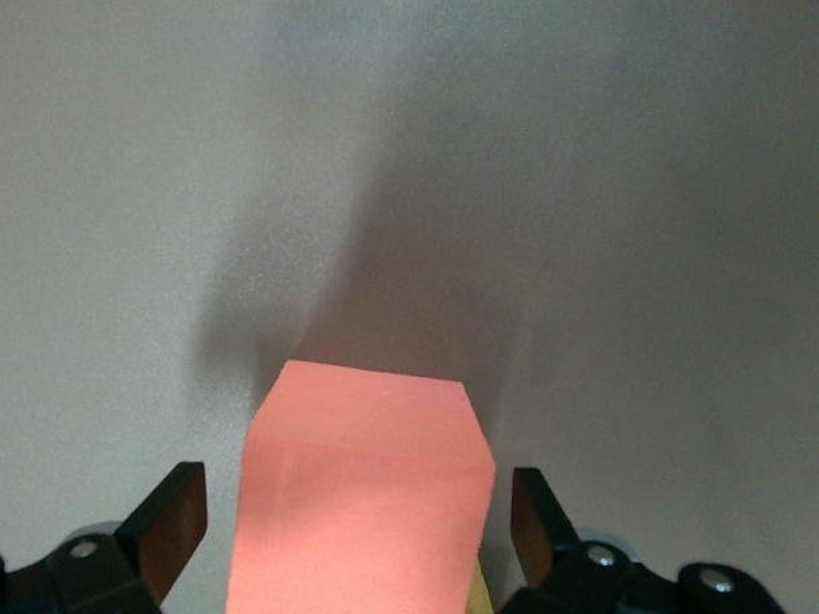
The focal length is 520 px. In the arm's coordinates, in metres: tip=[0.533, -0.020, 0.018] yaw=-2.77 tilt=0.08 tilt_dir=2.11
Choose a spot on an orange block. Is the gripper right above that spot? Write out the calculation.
Orange block: at (368, 469)
Spot straight below the gripper: (359, 493)
Gap right in the picture ≈ 0.005 m
Gap up in the picture ≈ 0.026 m
Picture right, in the arm's axes = (cos(yaw), sin(yaw)) = (cos(-2.77), sin(-2.77)) = (-0.932, -0.363)
Picture up, in the arm's axes = (-sin(yaw), cos(yaw)) = (0.363, -0.932)
Move = gap right × picture right + gap up × picture up = 0.005 × (-0.932, -0.363) + 0.026 × (0.363, -0.932) = (0.005, -0.026) m
New position = tip + move = (0.533, -0.020) + (0.005, -0.026) = (0.538, -0.046) m
Distance to move = √(0.005² + (-0.026)²) = 0.026 m
Lined up (within 0.02 m)? 0.026 ≥ 0.02, so no
